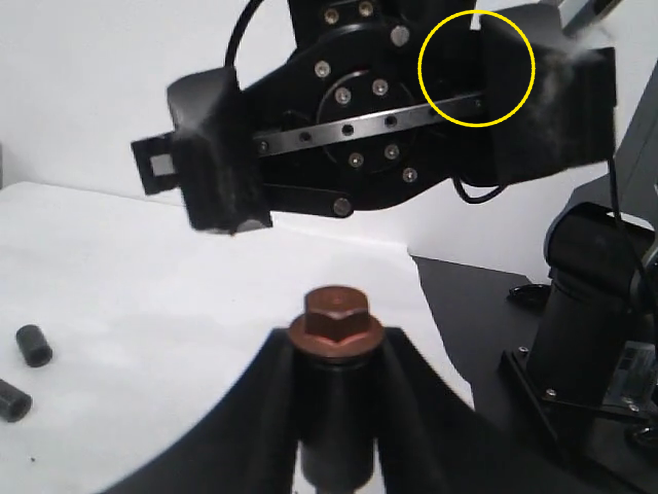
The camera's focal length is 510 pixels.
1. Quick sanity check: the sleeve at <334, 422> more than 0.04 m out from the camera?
yes
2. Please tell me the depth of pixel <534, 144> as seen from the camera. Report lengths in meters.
Looks like 0.141 m.
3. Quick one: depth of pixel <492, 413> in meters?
It's about 0.408 m away.
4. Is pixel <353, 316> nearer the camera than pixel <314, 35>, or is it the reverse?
It's pixel <353, 316>.
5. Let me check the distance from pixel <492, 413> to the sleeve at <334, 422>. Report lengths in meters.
It's about 0.347 m.
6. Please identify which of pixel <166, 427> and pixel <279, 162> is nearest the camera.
Pixel <279, 162> is nearer the lens.
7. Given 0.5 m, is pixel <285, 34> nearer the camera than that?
no
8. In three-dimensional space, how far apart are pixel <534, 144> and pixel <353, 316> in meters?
Somewhere around 0.076 m.
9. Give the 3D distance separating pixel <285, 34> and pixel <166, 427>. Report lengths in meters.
The distance is about 0.556 m.
